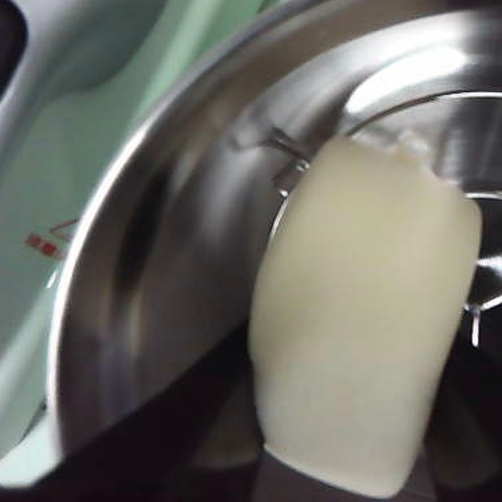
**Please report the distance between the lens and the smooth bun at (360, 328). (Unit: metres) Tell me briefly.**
The range from the camera to the smooth bun at (360, 328) is 0.092 m.

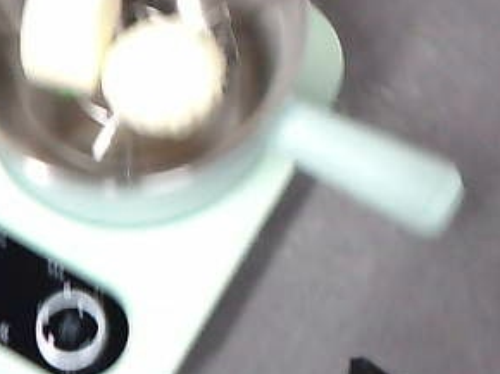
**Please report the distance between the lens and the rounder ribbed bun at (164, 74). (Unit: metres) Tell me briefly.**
The range from the camera to the rounder ribbed bun at (164, 74) is 0.332 m.

